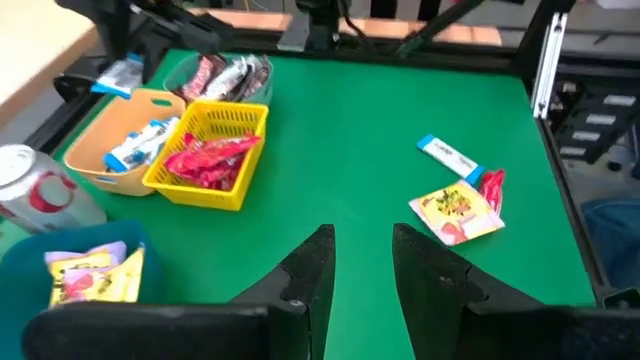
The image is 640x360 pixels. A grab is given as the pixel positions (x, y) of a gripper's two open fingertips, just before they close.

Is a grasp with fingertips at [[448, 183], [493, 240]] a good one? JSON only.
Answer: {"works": true}

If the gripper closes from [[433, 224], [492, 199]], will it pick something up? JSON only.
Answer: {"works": false, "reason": "too_narrow"}

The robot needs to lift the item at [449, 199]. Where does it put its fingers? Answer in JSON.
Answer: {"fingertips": [[449, 182], [494, 240]]}

